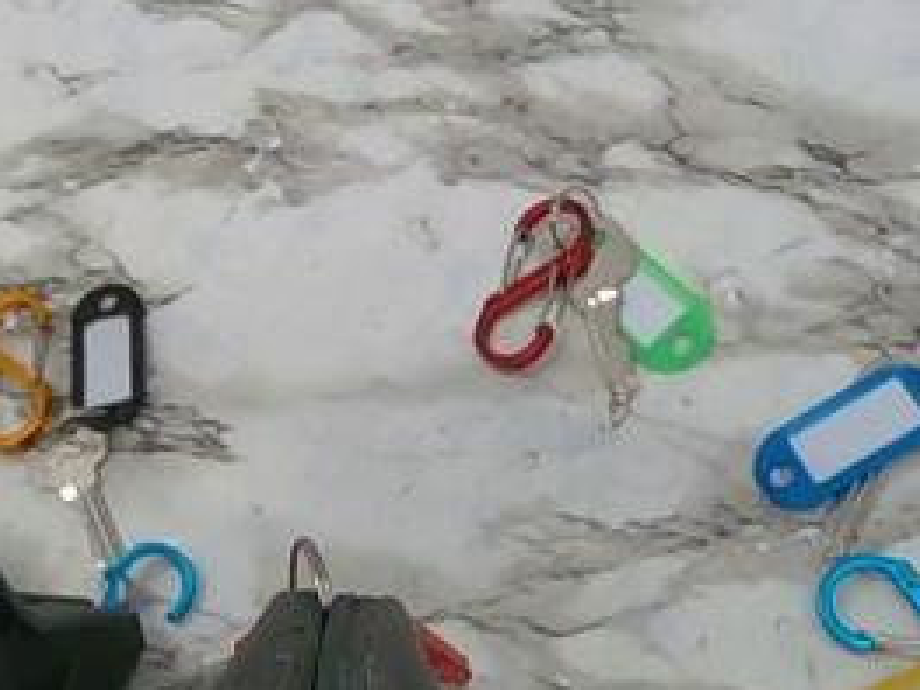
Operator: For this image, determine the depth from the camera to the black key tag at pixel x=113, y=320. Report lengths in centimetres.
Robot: 40.0 centimetres
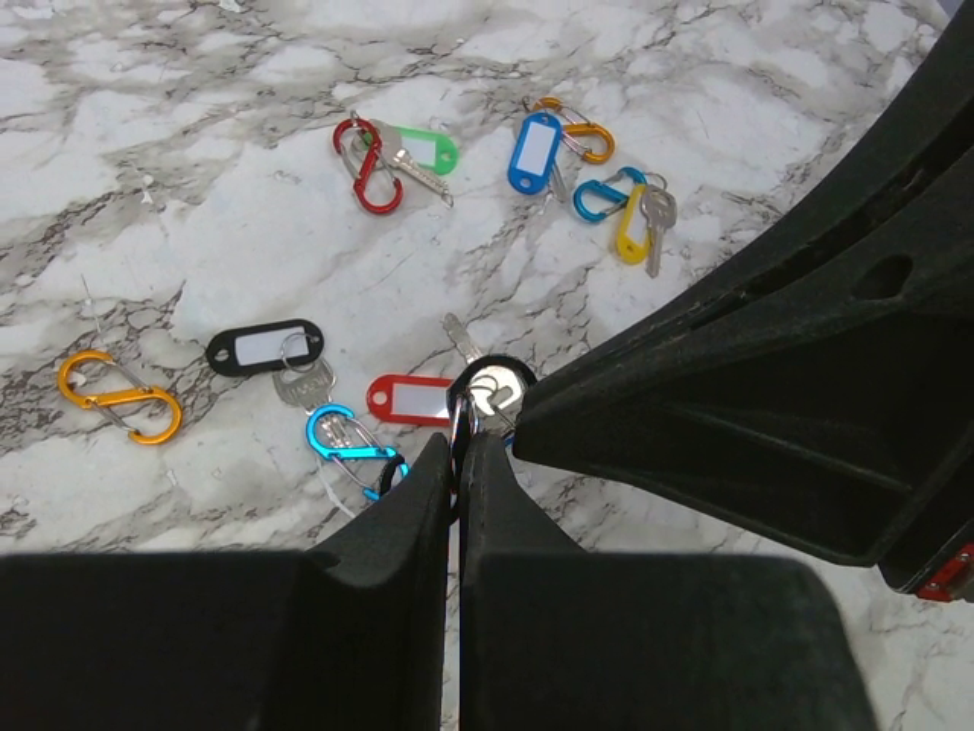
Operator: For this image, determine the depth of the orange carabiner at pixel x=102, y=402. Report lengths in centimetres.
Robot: 23.6 centimetres
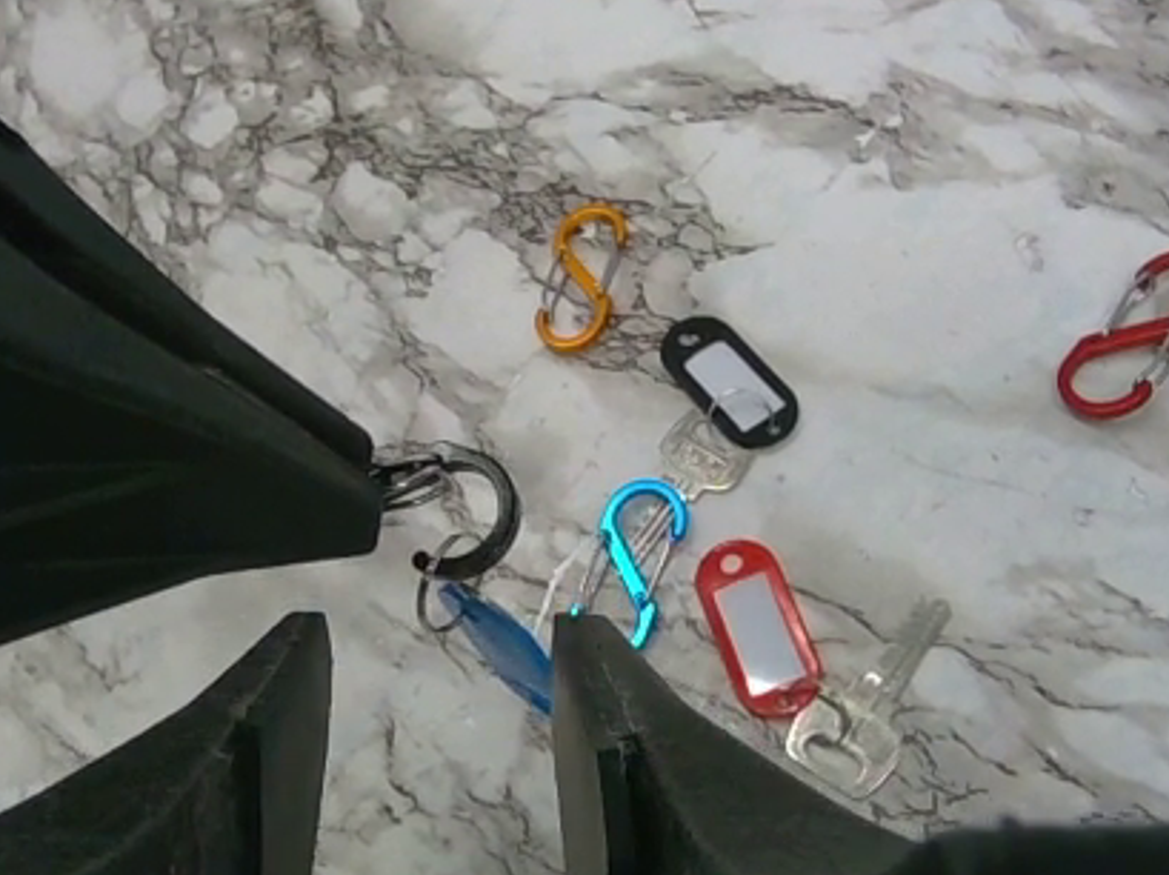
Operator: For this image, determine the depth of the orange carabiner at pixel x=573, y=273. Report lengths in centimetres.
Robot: 34.5 centimetres
